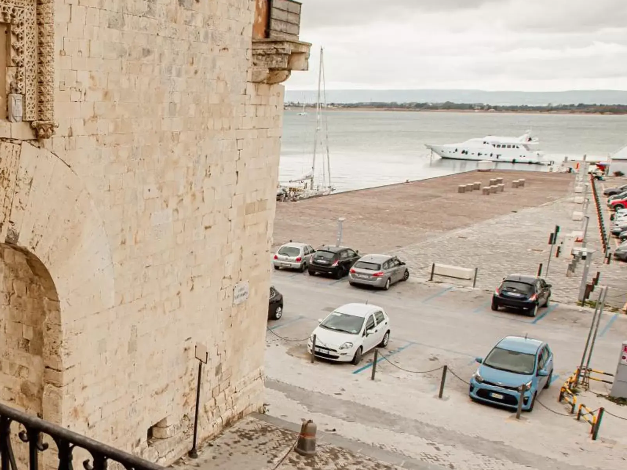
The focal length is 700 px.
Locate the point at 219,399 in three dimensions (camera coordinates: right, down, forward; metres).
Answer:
(-1.51, 2.64, 11.06)

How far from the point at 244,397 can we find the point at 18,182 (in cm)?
646

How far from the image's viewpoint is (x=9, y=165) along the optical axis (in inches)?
252

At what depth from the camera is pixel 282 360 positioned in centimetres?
1577

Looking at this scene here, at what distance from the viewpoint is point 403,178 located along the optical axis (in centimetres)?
7171

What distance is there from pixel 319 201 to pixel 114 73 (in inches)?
1483

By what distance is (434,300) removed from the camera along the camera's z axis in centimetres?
2204

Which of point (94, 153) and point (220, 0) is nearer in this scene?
point (94, 153)

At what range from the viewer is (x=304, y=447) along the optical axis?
1080 centimetres

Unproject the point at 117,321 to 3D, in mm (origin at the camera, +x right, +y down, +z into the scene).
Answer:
(-2393, 1062, 8370)

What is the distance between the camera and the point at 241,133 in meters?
10.7

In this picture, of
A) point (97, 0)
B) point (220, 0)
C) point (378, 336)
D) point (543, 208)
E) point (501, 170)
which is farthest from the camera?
point (501, 170)

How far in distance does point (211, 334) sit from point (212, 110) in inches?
131

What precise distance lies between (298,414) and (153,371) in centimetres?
416

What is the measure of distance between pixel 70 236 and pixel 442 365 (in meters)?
10.9

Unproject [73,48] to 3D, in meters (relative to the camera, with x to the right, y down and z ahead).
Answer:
(-2.45, -1.90, 7.06)

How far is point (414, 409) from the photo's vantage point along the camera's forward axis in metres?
13.6

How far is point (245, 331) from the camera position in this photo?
11630 millimetres

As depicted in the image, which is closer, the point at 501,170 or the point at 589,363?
the point at 589,363

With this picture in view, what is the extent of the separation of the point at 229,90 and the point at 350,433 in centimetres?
604

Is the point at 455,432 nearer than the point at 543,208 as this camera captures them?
Yes

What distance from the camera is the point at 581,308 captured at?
72.2ft

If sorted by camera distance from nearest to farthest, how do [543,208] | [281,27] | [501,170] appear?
[281,27] < [543,208] < [501,170]
